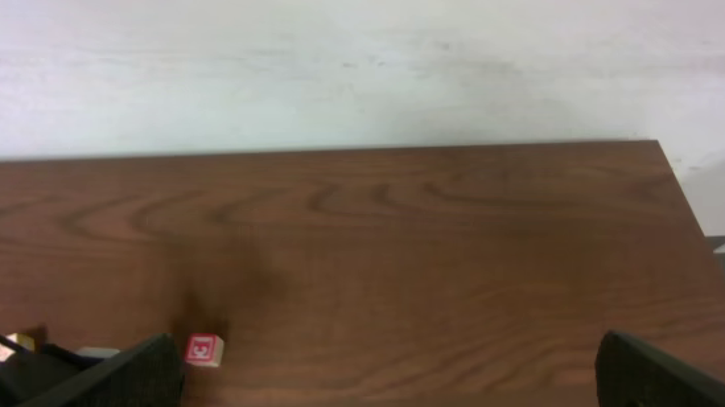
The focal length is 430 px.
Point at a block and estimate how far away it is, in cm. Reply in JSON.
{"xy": [205, 348], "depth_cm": 47.5}
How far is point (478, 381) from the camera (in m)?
0.497
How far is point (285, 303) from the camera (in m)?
0.535
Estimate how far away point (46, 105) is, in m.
0.583
